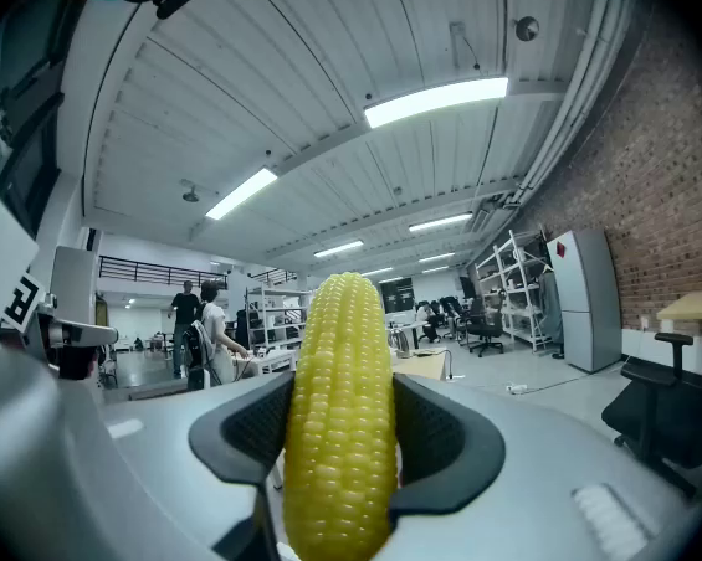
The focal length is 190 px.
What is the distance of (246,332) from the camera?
3883 millimetres

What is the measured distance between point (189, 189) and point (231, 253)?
206.6cm

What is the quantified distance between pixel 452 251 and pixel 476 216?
1.40 meters

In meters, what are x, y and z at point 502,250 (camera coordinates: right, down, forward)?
(2.906, -0.583, 3.012)

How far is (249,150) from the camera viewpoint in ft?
5.16

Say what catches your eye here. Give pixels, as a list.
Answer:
- corn (339, 420)

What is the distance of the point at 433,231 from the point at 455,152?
2697 millimetres

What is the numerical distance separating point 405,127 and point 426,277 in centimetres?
458.6

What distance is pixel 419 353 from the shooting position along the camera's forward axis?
1.23 meters

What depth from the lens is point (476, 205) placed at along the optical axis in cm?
328.3

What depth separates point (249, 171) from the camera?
185.9 cm

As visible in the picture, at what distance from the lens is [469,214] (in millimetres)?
2897

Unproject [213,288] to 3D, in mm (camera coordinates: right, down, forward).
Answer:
(-1415, 83, 1656)

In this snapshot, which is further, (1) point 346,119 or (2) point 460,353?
(2) point 460,353

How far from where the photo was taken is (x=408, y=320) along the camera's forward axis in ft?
10.54

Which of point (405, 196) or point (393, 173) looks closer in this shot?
point (393, 173)

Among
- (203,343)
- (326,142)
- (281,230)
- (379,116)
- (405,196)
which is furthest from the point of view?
(281,230)

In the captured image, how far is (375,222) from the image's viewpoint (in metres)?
3.37
